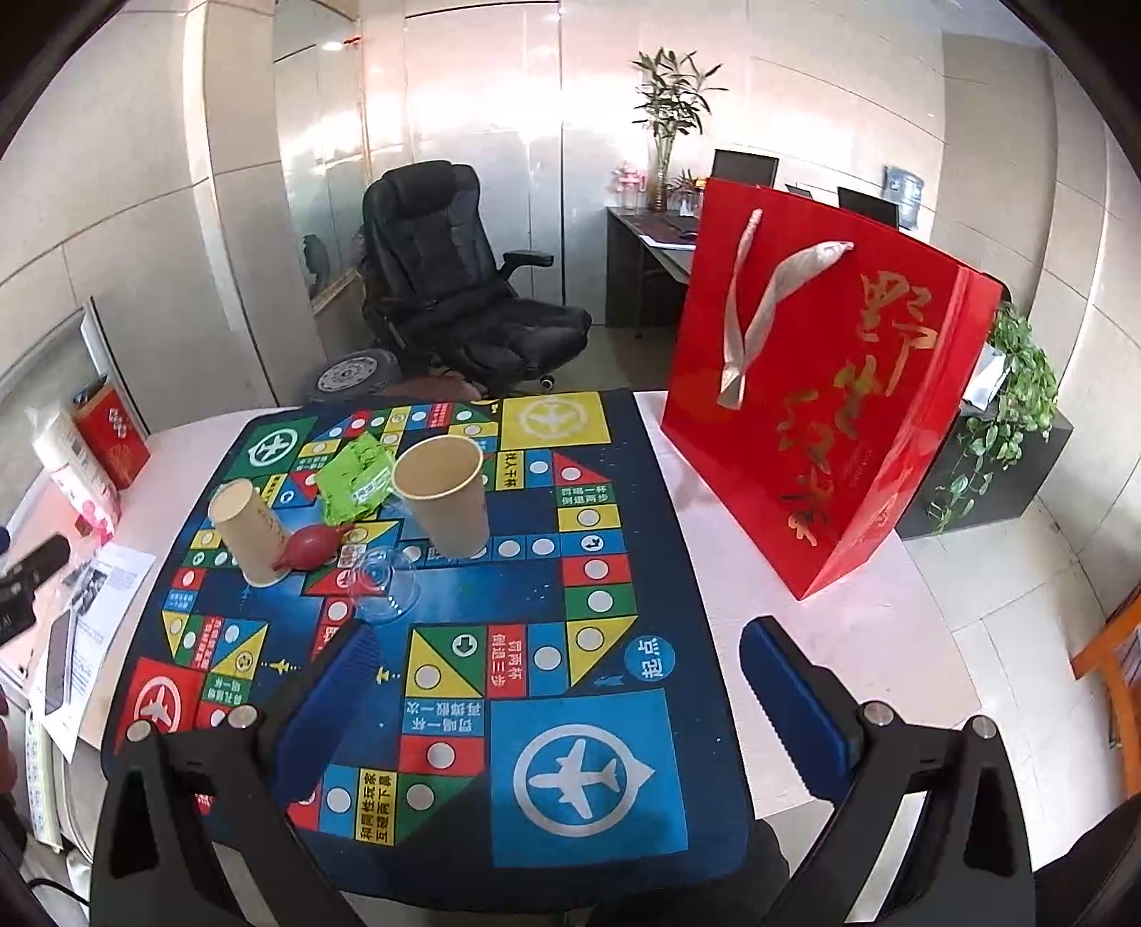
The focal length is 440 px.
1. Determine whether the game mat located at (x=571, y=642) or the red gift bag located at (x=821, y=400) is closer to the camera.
red gift bag
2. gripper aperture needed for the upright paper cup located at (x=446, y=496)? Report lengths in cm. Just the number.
6.5
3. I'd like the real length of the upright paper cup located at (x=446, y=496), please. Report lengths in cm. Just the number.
10.3
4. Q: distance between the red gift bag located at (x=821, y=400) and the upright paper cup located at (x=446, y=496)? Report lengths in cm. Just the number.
27.8
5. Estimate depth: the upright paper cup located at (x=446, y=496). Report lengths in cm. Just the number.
31.3
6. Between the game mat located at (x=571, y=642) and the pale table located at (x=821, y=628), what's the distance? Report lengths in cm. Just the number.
21.1
